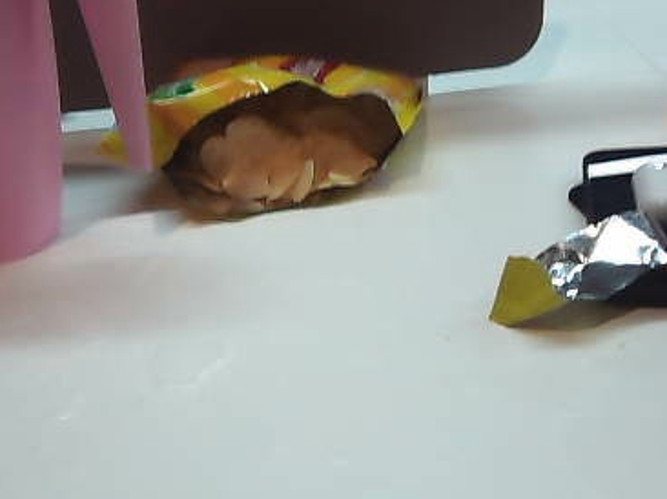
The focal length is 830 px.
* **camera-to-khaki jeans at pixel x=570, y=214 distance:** not visible
